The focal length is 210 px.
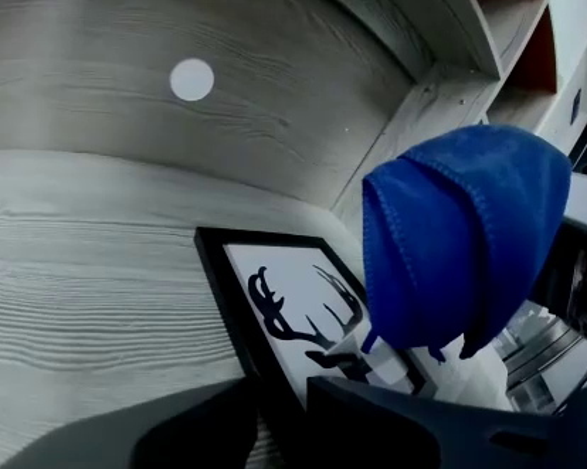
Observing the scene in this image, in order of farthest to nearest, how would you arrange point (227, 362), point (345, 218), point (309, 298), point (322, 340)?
point (345, 218)
point (309, 298)
point (322, 340)
point (227, 362)

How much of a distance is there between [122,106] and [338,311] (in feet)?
1.05

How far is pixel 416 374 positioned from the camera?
148mm

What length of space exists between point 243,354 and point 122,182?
21.1 centimetres

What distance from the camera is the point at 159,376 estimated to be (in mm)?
75

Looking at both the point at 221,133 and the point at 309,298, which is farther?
the point at 221,133

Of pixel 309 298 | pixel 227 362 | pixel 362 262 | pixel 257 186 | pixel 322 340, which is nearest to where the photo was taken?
pixel 227 362

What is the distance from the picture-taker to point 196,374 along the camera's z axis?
0.279ft

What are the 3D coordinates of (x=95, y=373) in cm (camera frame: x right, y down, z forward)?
(-8.9, 5.7, 6.0)

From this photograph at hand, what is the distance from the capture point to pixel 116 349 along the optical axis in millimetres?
75

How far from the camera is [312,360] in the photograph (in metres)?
0.12

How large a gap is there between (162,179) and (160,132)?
0.07m

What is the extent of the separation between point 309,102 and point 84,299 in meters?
0.33

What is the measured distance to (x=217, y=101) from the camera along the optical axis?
247 mm

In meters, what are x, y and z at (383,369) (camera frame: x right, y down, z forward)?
(0.071, 0.100, 0.136)

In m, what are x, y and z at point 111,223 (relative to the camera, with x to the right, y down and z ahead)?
(-0.141, -0.015, 0.138)

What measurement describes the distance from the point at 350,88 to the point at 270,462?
411 millimetres

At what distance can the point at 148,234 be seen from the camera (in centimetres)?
14.8

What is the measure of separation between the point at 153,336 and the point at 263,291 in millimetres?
77

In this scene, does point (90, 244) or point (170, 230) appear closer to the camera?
point (90, 244)

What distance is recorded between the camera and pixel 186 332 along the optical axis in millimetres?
102

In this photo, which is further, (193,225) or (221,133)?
(221,133)

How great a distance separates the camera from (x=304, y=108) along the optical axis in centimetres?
29.5
